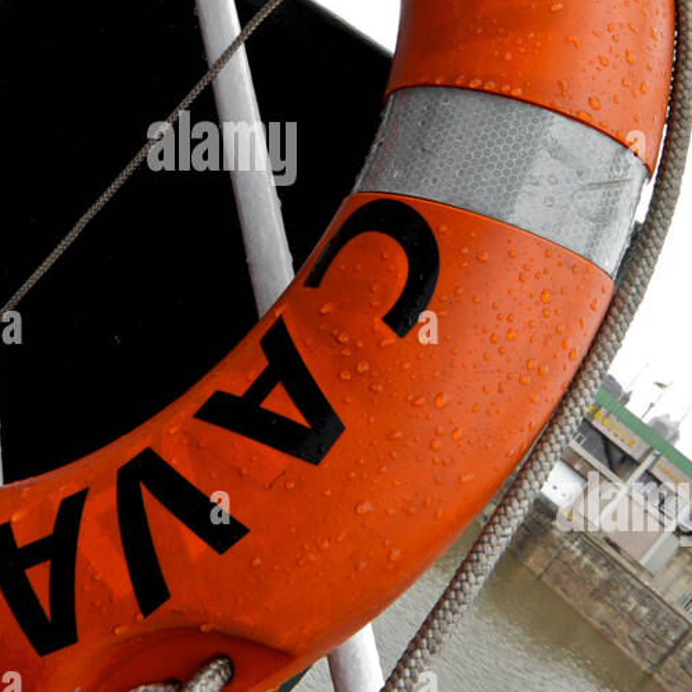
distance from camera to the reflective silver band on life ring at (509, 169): 28.7 in.
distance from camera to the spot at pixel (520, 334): 28.0 in.
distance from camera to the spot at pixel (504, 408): 27.7 in.
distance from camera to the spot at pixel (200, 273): 41.8 in.
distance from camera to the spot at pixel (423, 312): 27.8 in.
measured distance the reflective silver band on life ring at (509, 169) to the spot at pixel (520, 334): 3.4 in.
